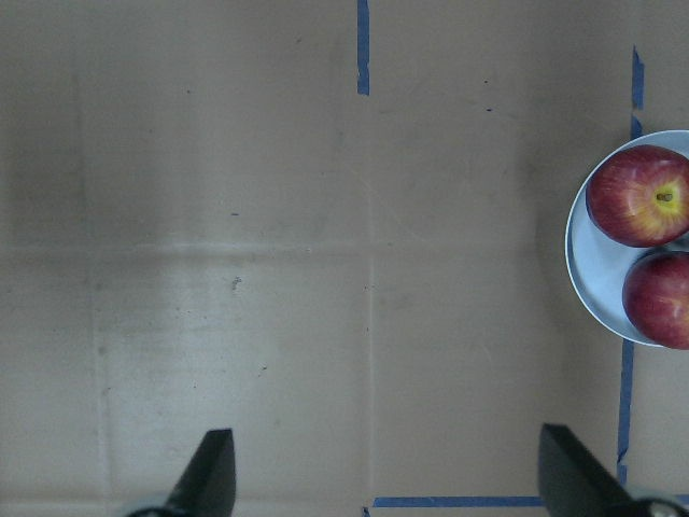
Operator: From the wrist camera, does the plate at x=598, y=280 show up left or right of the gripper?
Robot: right
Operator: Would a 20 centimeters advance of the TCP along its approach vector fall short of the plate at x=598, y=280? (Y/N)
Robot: Y
